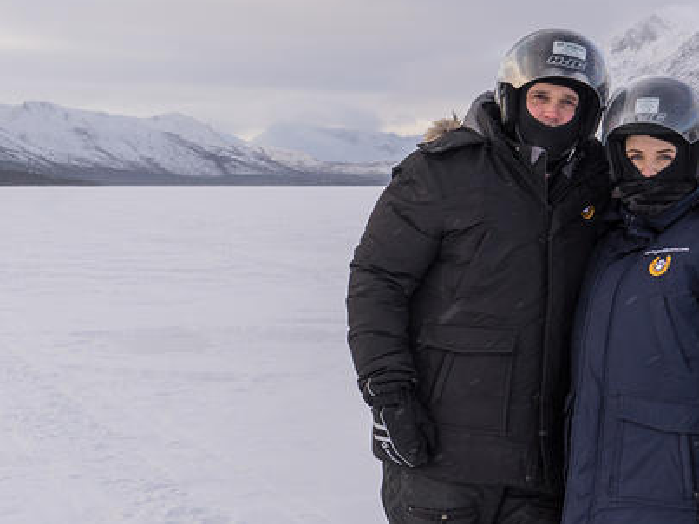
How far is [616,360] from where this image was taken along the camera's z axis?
3.61 metres

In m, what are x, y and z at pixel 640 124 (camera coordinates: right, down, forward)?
(0.90, -0.43, 3.60)

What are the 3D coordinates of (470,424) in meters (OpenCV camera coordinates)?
(0.39, 0.53, 3.76)

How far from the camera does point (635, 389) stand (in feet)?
11.7

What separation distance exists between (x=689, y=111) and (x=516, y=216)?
617mm

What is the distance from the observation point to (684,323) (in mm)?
3531

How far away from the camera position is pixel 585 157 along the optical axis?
3849mm

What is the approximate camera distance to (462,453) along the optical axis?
3761mm

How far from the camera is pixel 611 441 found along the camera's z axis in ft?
11.9

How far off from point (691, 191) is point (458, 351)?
2.89ft

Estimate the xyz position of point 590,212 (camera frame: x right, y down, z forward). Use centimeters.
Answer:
(79, -16, 381)

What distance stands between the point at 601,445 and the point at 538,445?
0.21 meters

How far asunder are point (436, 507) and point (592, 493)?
50 cm

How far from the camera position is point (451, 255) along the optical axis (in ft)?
12.3

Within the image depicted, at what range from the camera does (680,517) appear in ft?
11.6

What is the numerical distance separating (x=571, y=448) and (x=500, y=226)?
2.43 ft

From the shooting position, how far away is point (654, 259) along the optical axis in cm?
359

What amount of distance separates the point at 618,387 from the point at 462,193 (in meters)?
0.78
